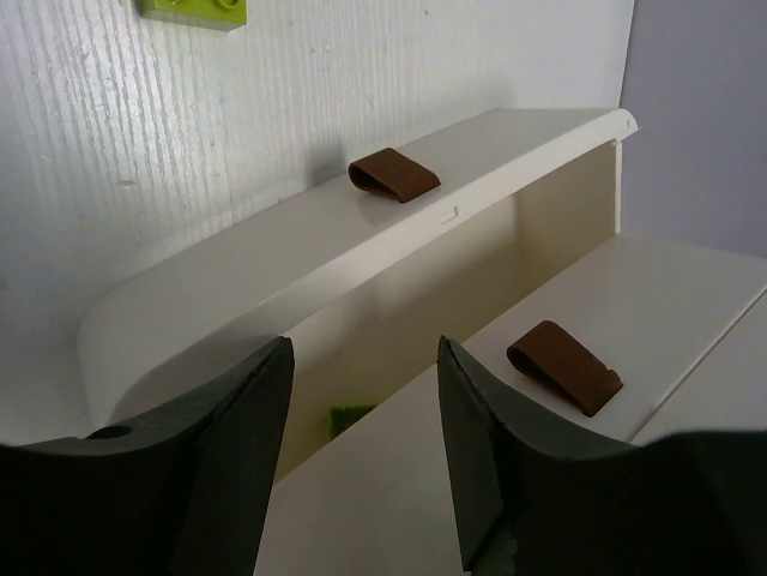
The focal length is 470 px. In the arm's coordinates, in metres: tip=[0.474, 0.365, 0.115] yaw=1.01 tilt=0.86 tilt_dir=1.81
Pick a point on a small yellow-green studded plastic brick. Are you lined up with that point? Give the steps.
Small yellow-green studded plastic brick: pixel (230, 17)
Where the gripper would land if it went straight down: (246, 282)
Gap right in the picture ≈ -0.007 m
Gap up in the picture ≈ 0.105 m
Picture right, in the arm's axes = (cos(yaw), sin(yaw)) = (cos(1.01), sin(1.01)) = (0.532, 0.847)
Picture up, in the arm's axes = (-sin(yaw), cos(yaw)) = (-0.847, 0.532)
Move = gap right · picture right + gap up · picture up = -0.007 · (0.532, 0.847) + 0.105 · (-0.847, 0.532) = (-0.093, 0.050) m
Target = tip + move = (0.474, 0.365) + (-0.093, 0.050) = (0.381, 0.415) m
Length of the move = √((-0.093)² + 0.050²) = 0.106 m
Lined up (within 0.02 m)? 0.106 ≥ 0.02, so no
